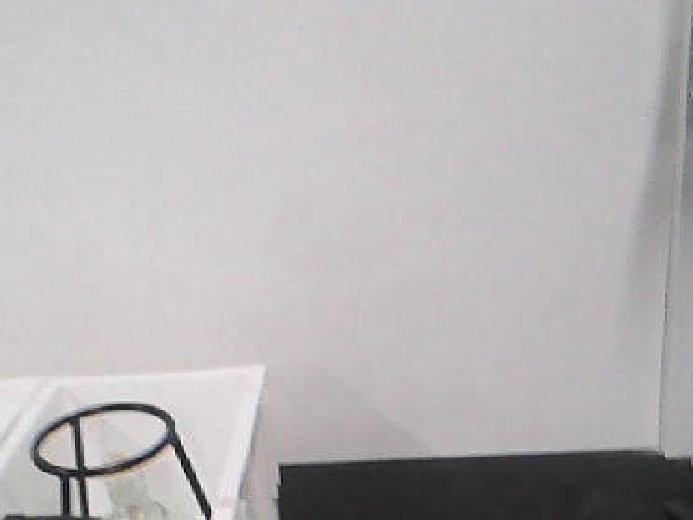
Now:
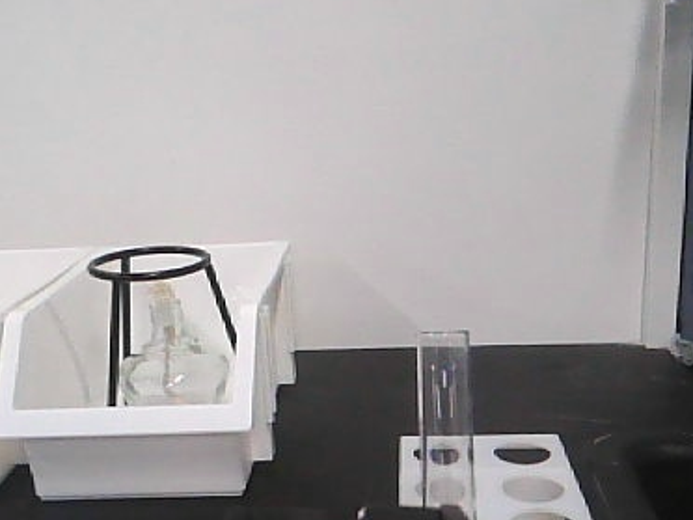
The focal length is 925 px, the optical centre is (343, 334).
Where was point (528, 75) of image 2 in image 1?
[529, 167]
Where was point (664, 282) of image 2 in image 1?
[685, 386]
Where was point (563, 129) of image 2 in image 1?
[570, 224]
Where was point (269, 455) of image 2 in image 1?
out of view
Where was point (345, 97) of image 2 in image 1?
[321, 196]
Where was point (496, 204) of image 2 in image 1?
[496, 305]
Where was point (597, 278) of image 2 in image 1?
[610, 381]
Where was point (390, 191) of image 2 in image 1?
[376, 295]
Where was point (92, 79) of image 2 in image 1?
[28, 184]
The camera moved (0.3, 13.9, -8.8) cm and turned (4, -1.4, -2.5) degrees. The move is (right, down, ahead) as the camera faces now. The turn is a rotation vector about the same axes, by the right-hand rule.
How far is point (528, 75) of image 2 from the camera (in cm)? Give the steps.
Match in image 1: (529, 167)
Lens distortion: small
Without the rotation = (529, 167) rotated by (-4, 1.4, 2.5) degrees = (556, 241)
Parallax in y = 241 − 75 = 166 px
Pixels from centre = 241 − 334 = -93 px
Depth = (focal length × move down − pixels from centre × move ahead) / parallax = (925 × 13.9 − (-93) × (-8.8)) / 166 = (12857.5 − 818.4) / 166 = 12039.1 / 166 = 72.5 cm
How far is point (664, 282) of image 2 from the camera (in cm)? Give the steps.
Match in image 1: (685, 386)
Lens distortion: small
Without the rotation = (685, 386) rotated by (-4, 1.4, 2.5) degrees = (709, 468)
Parallax in y = 468 − 282 = 186 px
Pixels from centre = 468 − 334 = 134 px
Depth = (focal length × move down − pixels from centre × move ahead) / parallax = (925 × 13.9 − 134 × (-8.8)) / 186 = (12857.5 − (-1179.2)) / 186 = 14036.7 / 186 = 75.5 cm
